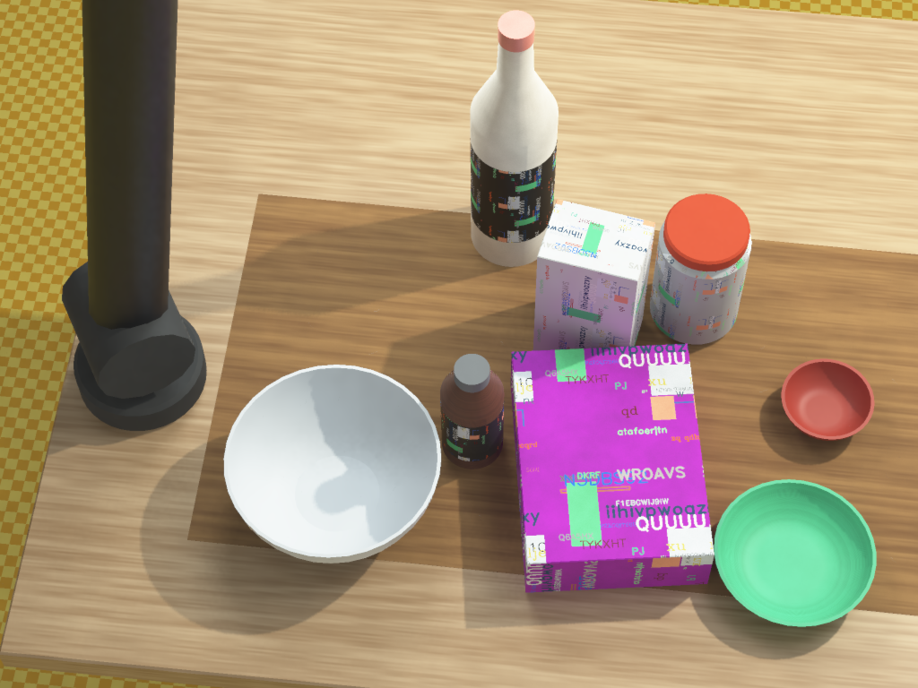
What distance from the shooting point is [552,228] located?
1696mm

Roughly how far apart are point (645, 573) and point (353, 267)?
0.41 metres

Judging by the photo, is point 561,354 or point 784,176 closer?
point 561,354

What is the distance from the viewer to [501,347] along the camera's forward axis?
182.0cm

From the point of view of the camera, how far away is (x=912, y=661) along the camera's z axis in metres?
1.66

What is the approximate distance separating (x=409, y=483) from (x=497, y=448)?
0.276 feet

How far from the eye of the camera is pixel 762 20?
2.01 meters

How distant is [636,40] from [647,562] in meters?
0.60

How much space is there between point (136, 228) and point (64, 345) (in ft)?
3.65

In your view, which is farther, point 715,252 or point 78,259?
point 78,259

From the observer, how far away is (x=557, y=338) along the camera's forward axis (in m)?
1.78

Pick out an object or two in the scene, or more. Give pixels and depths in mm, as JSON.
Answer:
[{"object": "bowl", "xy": [333, 463], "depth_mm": 1756}]

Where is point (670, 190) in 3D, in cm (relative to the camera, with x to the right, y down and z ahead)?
(20.1, -14.6, 190.8)

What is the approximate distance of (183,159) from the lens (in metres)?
1.93

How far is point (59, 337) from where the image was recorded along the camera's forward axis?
2.65 meters

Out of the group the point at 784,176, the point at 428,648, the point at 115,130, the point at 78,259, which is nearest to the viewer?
the point at 115,130

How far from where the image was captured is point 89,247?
5.305 feet

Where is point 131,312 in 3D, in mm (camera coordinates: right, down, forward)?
(-271, -26, 1658)
